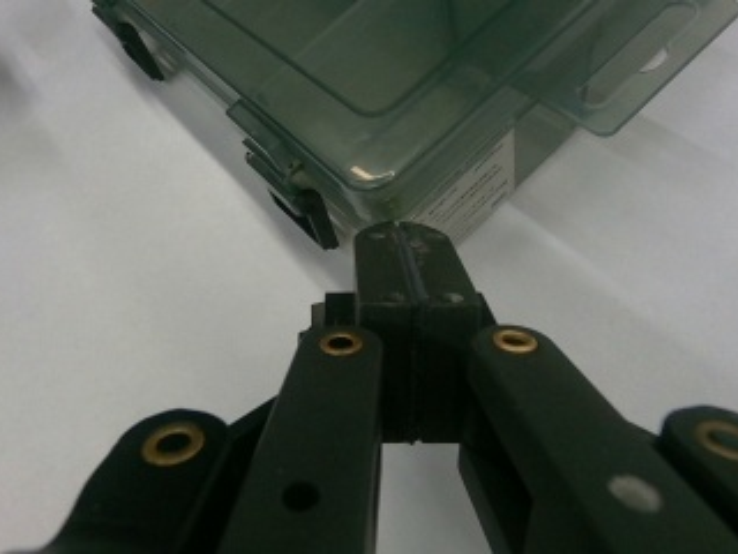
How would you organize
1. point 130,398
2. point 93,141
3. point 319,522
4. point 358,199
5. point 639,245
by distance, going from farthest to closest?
point 93,141, point 130,398, point 639,245, point 358,199, point 319,522

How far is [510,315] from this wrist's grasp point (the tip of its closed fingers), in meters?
0.032

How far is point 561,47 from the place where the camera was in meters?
0.104

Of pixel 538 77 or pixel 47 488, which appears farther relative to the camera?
pixel 47 488

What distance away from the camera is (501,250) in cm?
13.5

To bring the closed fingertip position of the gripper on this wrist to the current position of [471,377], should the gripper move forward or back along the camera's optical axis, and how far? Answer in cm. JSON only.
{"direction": "back", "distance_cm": 3.6}

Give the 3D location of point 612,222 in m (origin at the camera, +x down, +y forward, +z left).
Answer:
(-0.014, 0.130, -0.063)

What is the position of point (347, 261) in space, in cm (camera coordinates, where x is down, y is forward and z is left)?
(-0.4, 14.5, 0.6)

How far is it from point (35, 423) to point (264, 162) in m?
0.109

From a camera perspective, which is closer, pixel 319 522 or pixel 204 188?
pixel 319 522

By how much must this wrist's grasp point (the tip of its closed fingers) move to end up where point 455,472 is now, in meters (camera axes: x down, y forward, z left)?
(0.036, 0.002, -0.013)

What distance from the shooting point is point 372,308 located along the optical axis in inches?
3.19

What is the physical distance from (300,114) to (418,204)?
0.035m

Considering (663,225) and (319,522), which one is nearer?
(319,522)

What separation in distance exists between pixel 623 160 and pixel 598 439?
0.104 metres

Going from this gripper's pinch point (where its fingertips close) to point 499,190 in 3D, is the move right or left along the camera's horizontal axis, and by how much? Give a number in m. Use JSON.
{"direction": "right", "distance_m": 0.027}

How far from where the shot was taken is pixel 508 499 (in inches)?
2.83

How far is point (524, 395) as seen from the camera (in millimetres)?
65

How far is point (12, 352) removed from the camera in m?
0.167

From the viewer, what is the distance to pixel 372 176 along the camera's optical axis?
0.100m

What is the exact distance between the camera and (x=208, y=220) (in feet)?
0.548

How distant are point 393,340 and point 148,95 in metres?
0.177

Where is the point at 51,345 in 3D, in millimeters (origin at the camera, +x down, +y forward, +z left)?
(23, 163, 105)

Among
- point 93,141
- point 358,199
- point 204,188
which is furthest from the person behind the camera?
point 93,141

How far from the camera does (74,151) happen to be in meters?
0.204

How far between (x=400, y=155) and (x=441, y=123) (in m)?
0.011
